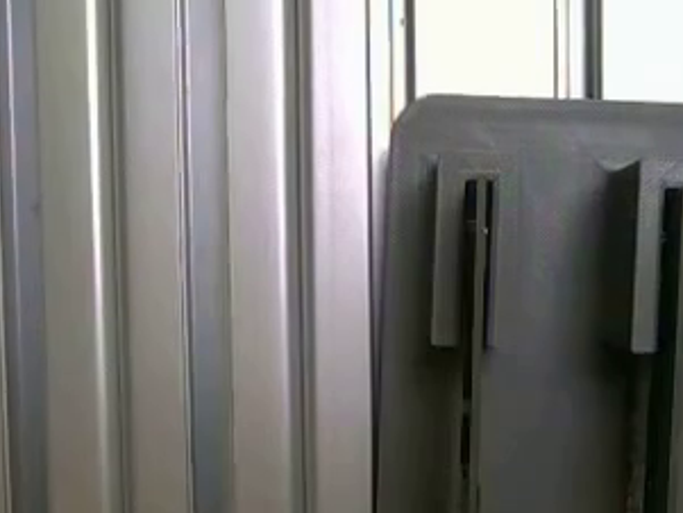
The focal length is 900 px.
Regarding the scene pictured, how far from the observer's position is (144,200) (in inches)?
7.71

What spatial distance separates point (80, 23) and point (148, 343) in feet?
0.229

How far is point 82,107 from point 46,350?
2.08 inches

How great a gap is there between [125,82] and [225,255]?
0.139ft

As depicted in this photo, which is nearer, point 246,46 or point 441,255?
point 441,255

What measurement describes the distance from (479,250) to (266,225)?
0.053 metres

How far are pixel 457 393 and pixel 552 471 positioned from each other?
0.083ft

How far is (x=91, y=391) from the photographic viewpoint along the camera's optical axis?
7.66 inches

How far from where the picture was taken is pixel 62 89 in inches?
7.78

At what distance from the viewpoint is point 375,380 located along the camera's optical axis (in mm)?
190

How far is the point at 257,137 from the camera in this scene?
19.5cm

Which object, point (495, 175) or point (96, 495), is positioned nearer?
point (495, 175)

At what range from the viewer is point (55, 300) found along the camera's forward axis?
19.6 cm

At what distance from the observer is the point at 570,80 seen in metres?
0.192

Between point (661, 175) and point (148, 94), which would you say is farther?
point (148, 94)

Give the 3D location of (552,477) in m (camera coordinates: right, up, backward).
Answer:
(0.044, -0.046, -0.181)

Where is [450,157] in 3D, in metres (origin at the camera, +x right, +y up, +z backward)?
(0.022, 0.019, -0.179)

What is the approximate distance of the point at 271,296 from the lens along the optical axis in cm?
19.3

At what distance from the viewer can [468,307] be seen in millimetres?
164

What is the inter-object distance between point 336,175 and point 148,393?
0.204 ft

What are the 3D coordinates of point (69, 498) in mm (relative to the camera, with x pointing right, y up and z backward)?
(-59, -53, -194)
